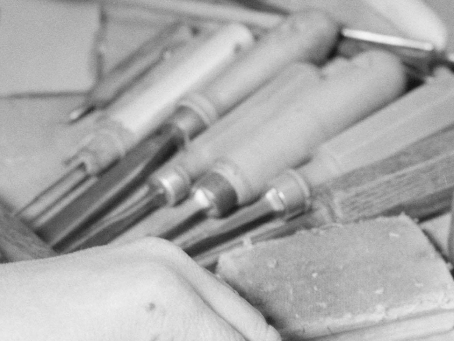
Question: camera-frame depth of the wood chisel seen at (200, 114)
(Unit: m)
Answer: approximately 0.963 m

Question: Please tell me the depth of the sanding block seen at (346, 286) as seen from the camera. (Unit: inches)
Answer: approximately 33.7 in

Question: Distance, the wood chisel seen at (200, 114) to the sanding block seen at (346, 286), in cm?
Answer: approximately 15.0 cm

